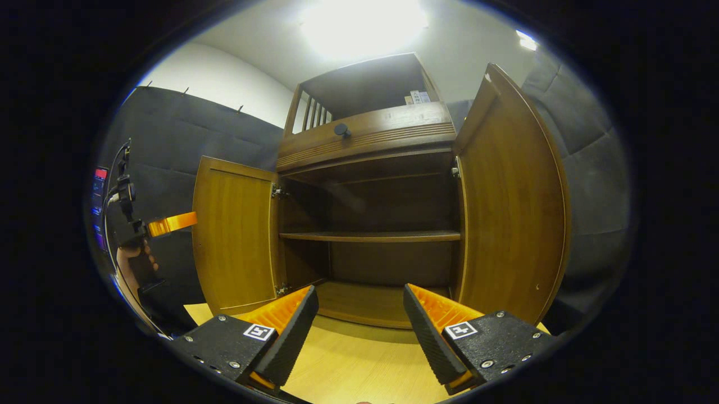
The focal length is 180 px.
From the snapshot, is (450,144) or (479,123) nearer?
(479,123)

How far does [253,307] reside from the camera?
393 millimetres

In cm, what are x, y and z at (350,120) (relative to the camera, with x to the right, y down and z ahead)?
(-3.2, -28.4, 46.9)

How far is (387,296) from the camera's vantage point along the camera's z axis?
59.4 centimetres

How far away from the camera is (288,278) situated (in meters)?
0.563

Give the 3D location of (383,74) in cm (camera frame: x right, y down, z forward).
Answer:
(9.9, -67.2, 59.7)

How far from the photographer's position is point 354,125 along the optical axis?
0.460 metres

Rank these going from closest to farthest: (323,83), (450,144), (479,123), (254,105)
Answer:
(479,123) < (450,144) < (323,83) < (254,105)

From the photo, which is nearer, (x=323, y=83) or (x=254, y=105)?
(x=323, y=83)

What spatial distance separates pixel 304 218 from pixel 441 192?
551 mm

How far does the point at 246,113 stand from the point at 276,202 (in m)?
1.263

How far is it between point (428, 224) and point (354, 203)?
336 mm

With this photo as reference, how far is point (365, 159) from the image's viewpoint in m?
0.441

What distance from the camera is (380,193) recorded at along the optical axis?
2.504 feet

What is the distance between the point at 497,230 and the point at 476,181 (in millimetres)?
110

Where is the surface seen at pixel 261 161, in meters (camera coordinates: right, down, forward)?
(-0.780, -0.395, 1.217)

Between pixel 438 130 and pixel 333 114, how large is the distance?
0.810m

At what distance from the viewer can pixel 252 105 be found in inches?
47.84

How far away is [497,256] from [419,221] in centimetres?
51.9

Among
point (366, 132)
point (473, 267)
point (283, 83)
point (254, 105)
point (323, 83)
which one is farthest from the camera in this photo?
point (283, 83)

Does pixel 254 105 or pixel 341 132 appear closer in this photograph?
pixel 341 132

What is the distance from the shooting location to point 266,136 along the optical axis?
1.275m

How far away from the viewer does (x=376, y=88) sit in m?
0.706
